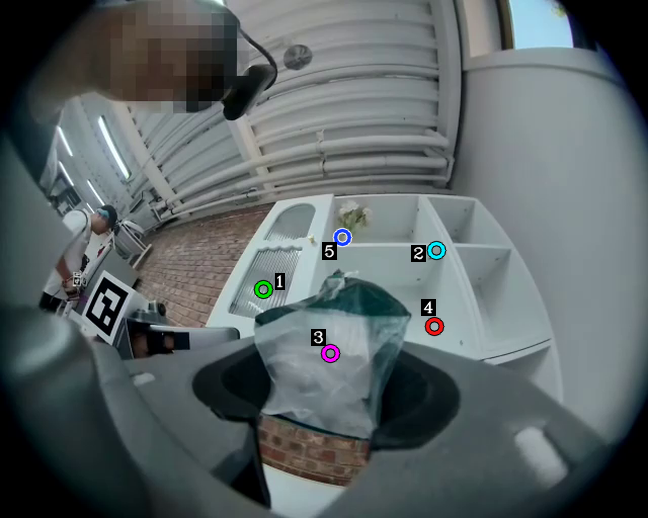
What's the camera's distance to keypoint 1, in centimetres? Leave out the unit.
43.4
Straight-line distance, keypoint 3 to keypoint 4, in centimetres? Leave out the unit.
55.9
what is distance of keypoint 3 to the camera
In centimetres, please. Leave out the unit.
7.6
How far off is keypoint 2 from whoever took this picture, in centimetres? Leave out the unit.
43.5
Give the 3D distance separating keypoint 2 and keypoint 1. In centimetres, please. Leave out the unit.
56.2
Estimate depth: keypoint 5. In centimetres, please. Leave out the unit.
67.6
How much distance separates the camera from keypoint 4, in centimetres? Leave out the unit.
44.1
